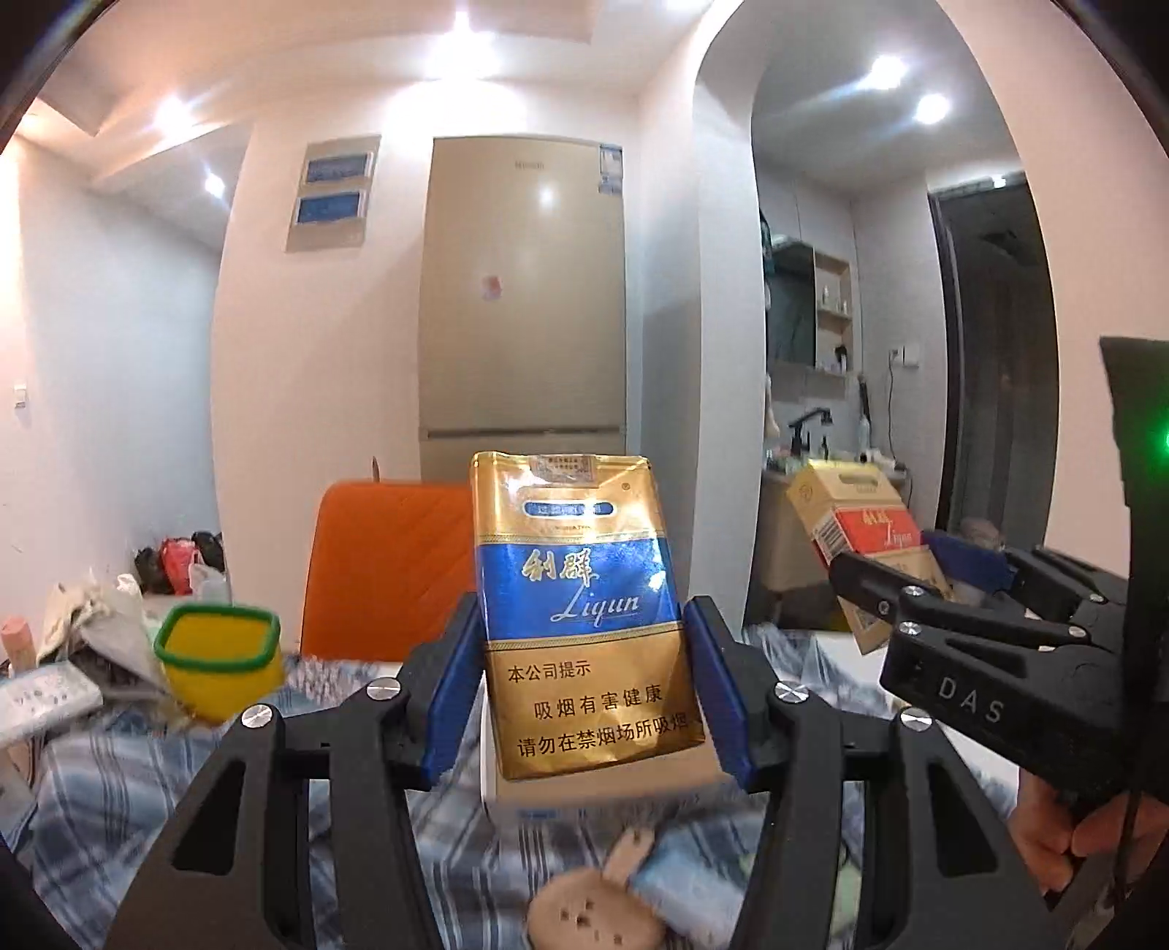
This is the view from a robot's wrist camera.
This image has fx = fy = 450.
The physical width of the blue-and-gold pack comes out to 4.9 centimetres.
The z-distance from the camera to the blue-and-gold pack is 10.6 centimetres.
The direct distance between the yellow green-rimmed tub located at [218, 661] and the blue-and-gold pack located at [584, 622] works out to 38.7 centimetres.
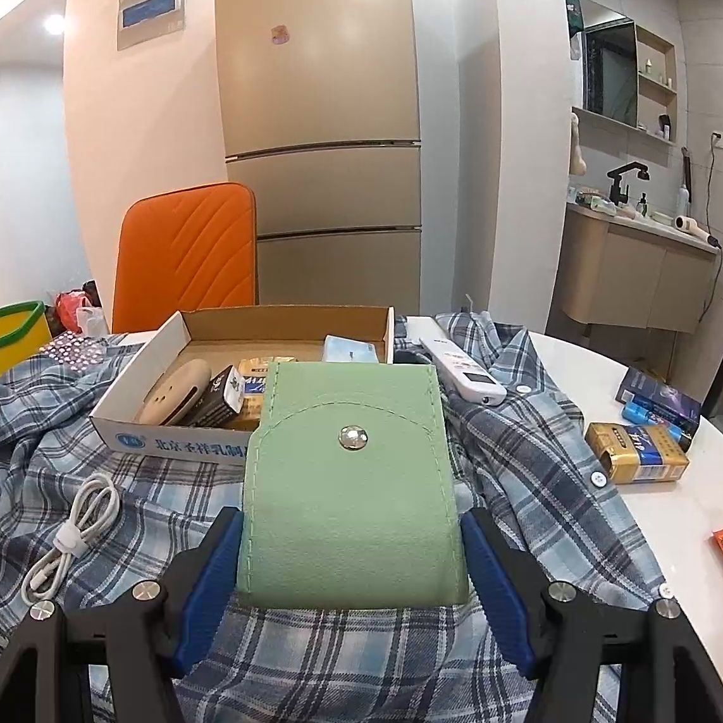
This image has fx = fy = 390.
The physical width of the green pouch comes out to 6.9 centimetres.
The z-distance from the camera to the green pouch is 12.3 centimetres.
The direct distance between the green pouch located at [348, 491] and the plaid shirt located at [531, 466] works out to 15.9 centimetres.
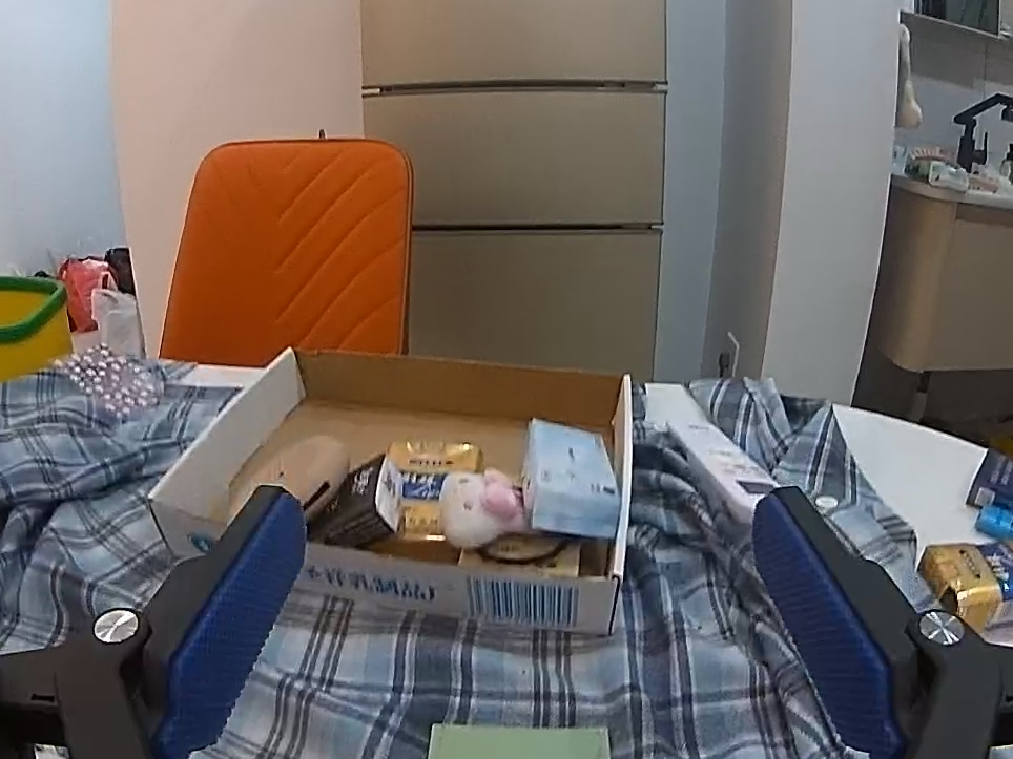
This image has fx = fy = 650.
The physical width of the small pink plush toy comes out to 3.8 centimetres.
The z-distance from the camera to the small pink plush toy is 28.8 centimetres.
The direct distance between the shallow cardboard box located at [426, 588] and the tissue pack located at [570, 480] works out to 8.3 centimetres.
